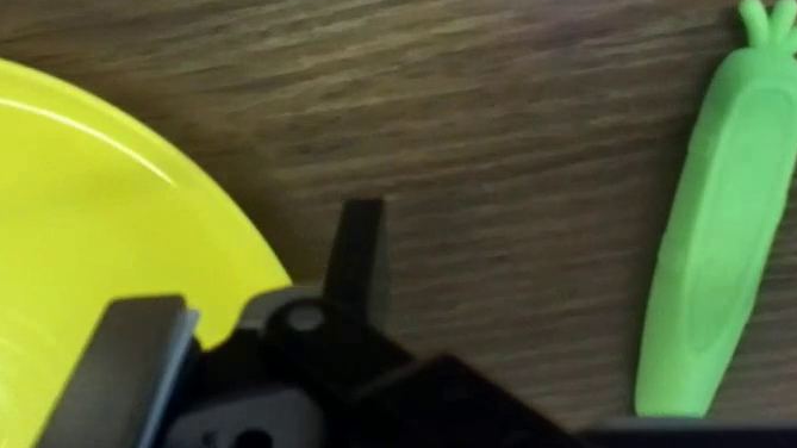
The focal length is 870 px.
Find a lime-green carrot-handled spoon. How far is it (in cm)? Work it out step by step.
Position in the image: (747, 131)
Endpoints: (675, 196), (779, 224)
Size in pixels = sqrt((779 - 675)**2 + (224 - 196)**2) = 108 px
Real size ~ 2.2 cm
Depth = focal length * real size / size in pixels = 870 * 2.2 / 108 = 17.7 cm
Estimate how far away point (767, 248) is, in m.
0.19
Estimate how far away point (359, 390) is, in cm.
9.6
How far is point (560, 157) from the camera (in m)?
0.19
